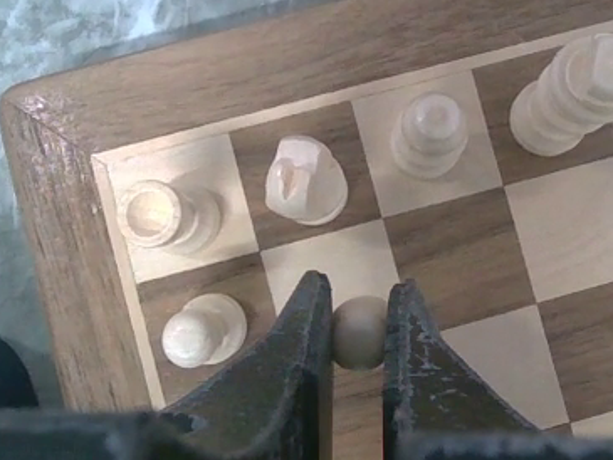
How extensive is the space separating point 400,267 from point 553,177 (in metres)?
0.044

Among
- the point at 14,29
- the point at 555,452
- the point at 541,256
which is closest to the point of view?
the point at 555,452

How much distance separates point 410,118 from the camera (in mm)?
136

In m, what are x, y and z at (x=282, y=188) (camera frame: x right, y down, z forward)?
(-0.004, -0.008, 0.140)

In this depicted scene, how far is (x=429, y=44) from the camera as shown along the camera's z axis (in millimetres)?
176

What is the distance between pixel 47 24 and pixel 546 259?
0.495 feet

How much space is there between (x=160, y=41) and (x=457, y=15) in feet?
0.277

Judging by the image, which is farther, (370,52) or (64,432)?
(370,52)

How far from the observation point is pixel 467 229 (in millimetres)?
173

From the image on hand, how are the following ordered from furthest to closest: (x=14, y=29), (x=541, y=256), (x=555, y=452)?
(x=14, y=29) > (x=541, y=256) > (x=555, y=452)

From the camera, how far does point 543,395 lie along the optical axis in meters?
0.170

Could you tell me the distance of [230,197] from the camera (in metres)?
0.179

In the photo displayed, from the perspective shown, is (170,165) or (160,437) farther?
(170,165)

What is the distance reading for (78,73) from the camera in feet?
0.604

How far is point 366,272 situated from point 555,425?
0.058 meters

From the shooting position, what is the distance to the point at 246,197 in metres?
0.179

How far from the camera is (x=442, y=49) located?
17.5 cm

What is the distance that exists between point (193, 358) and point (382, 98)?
7.5 cm

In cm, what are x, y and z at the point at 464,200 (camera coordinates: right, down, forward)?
(3.9, -0.7, 17.4)

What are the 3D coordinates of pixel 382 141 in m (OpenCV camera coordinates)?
(0.019, -0.022, 0.176)

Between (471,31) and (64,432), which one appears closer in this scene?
(64,432)

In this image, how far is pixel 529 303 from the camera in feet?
0.562
